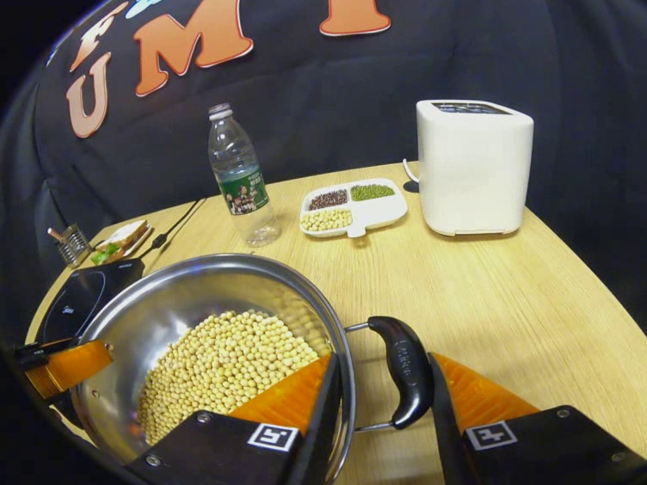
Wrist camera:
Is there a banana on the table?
No, there isn't.

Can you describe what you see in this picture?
Orange-and-black grippers are by a pan of pale round beans on a light wooden table, with a bottle, a divided dish and a white appliance behind it.

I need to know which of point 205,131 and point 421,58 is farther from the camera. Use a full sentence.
Of point 205,131 and point 421,58, the more remote from the camera is point 205,131.

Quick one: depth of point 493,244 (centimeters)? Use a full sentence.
Point 493,244 lies at roughly 27.3 cm from the camera.

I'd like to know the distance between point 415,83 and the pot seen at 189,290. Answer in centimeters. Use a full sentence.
A string stretched from point 415,83 to the pot seen at 189,290 would measure 63.8 cm.

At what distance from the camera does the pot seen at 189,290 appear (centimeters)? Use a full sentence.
From the lens, the pot seen at 189,290 is about 23.6 cm away.

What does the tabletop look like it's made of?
Light-coloured wood.

